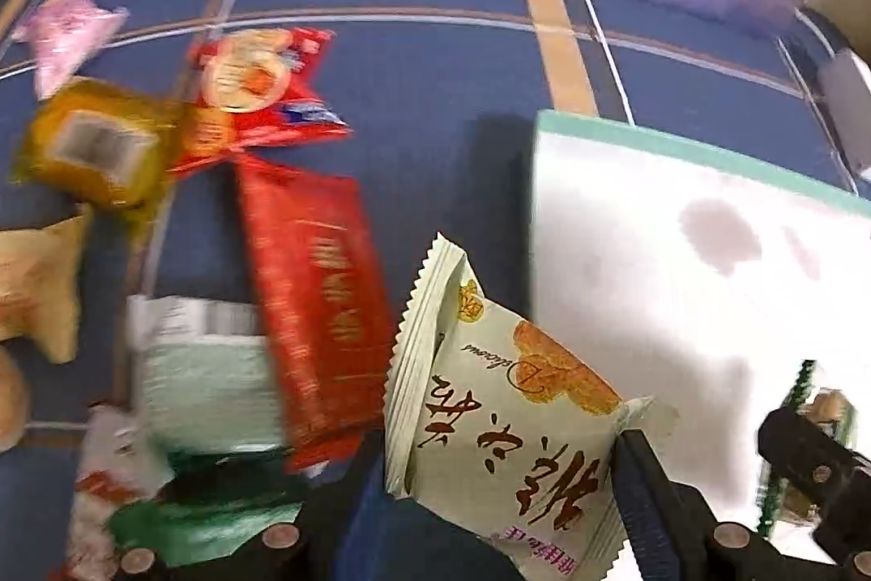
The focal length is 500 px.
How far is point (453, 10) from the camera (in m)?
0.262
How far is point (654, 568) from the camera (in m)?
0.080
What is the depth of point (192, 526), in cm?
11.7
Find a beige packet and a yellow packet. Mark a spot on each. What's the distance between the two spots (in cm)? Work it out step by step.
Beige packet: pixel (500, 428), depth ≈ 11.4 cm
Yellow packet: pixel (99, 143), depth ≈ 14.7 cm
Gap across the image ≈ 19.3 cm
Depth gap = 14.7 - 11.4 = 3.3 cm
Total distance = √(gap across the image² + depth gap²) = √(19.3² + 3.3²) = 19.6 cm
